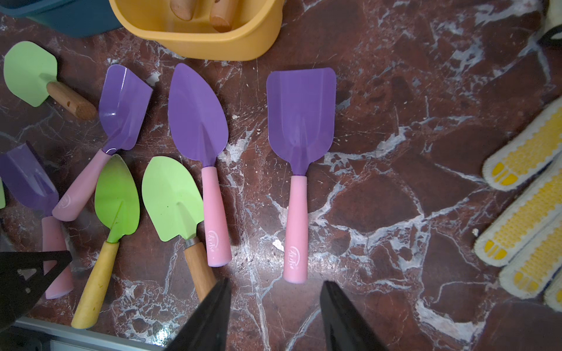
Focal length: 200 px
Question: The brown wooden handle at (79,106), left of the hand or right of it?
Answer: Left

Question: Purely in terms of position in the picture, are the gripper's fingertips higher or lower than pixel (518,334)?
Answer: Higher

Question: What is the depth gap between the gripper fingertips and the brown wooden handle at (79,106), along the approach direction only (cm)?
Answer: 17.5 cm

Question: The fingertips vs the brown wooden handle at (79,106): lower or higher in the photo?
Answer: Lower

